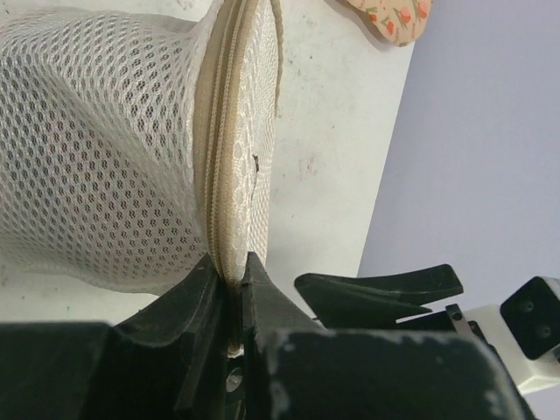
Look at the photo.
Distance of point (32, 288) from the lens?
23.8cm

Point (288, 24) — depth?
40.0cm

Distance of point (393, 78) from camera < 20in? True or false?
False

